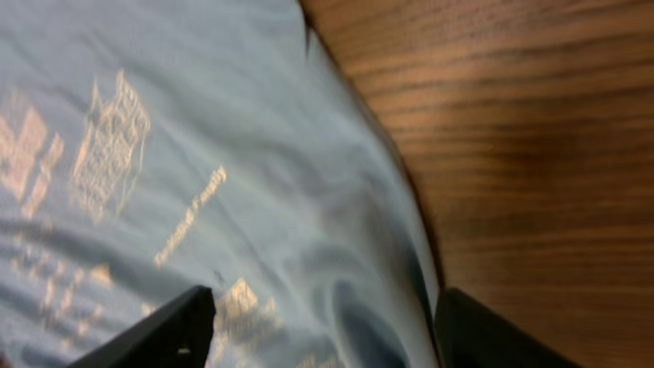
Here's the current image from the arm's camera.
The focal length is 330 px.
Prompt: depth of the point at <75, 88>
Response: About 22.3cm

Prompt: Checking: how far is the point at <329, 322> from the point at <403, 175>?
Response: About 9.3cm

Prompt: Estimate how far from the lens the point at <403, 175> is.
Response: About 15.1cm

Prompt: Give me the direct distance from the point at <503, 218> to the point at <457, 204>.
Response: About 1.9cm

